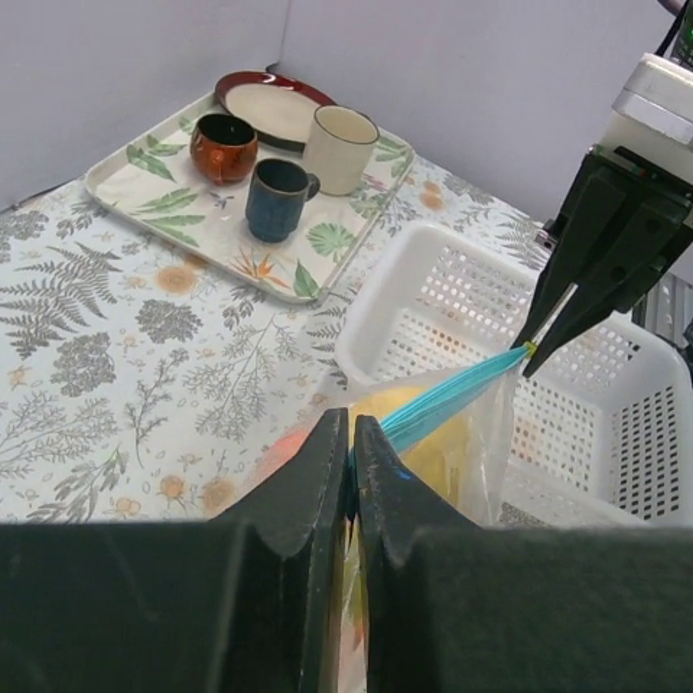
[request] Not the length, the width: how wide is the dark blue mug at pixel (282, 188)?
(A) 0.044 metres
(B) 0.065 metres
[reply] (B)
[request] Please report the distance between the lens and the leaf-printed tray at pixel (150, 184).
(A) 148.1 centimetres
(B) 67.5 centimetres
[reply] (B)
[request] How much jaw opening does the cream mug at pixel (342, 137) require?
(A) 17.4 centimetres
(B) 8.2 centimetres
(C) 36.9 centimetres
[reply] (B)
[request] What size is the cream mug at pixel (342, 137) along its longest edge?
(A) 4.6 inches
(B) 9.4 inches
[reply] (A)
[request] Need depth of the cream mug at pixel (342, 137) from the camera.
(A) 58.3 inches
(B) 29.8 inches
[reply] (B)
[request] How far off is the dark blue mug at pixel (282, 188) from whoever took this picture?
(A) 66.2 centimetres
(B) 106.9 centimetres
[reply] (A)
